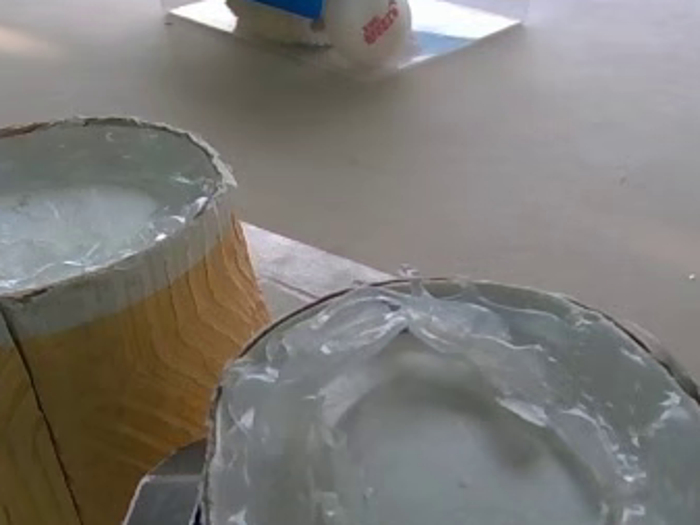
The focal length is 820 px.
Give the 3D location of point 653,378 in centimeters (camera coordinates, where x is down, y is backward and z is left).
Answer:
(1.1, -7.3, -2.7)

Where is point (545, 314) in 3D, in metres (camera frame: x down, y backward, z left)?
(0.005, -0.080, -0.019)

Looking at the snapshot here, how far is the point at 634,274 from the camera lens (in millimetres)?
236

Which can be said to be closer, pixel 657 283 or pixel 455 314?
pixel 455 314

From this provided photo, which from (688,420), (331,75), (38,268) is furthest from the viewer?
(331,75)

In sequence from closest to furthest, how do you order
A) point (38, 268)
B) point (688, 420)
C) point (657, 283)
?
point (688, 420)
point (38, 268)
point (657, 283)

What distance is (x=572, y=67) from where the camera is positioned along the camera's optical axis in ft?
1.251

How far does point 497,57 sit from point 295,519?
35.8 cm

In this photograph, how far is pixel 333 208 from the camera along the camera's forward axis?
28.0cm

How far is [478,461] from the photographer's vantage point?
69mm

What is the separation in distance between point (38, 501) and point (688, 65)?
349 mm

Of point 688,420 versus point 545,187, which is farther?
point 545,187

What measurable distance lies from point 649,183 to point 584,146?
0.036m

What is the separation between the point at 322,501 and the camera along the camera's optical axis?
0.066 metres

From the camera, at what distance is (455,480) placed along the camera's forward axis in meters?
0.068

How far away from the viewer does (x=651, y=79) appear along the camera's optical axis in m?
0.363

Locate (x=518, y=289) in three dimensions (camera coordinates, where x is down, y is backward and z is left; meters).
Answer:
(0.003, -0.083, -0.017)

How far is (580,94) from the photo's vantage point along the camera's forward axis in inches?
13.97

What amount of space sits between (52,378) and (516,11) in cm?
37.7

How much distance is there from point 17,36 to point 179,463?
446 millimetres

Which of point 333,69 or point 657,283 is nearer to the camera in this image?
point 657,283

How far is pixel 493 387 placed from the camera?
74mm
